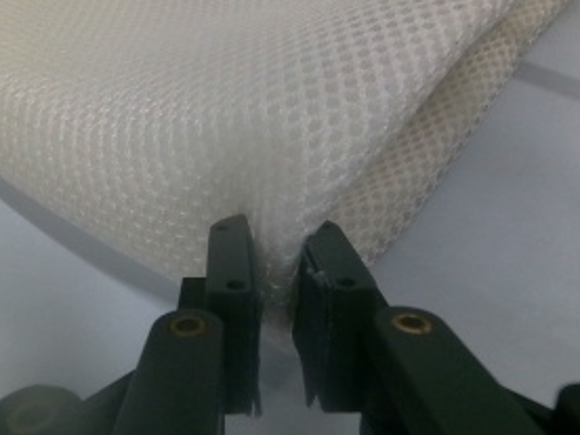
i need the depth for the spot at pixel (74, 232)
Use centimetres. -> 13.5
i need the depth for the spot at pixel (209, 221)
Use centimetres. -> 10.0
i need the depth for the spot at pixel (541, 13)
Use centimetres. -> 17.5
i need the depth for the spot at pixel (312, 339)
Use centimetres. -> 8.1
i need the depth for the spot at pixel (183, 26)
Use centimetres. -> 15.6
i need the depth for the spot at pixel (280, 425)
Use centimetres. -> 11.1
